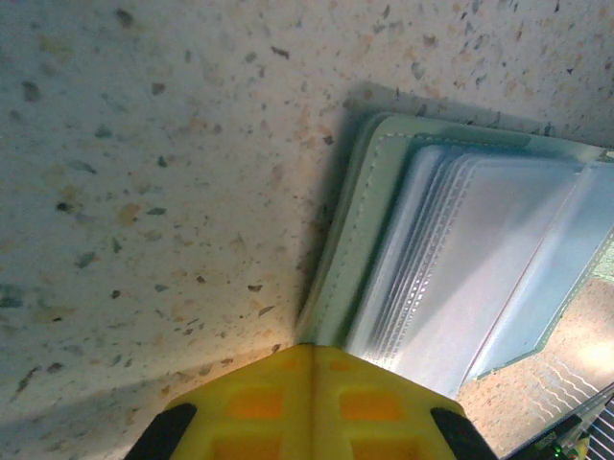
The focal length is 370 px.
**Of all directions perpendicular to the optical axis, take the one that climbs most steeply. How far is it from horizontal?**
44°

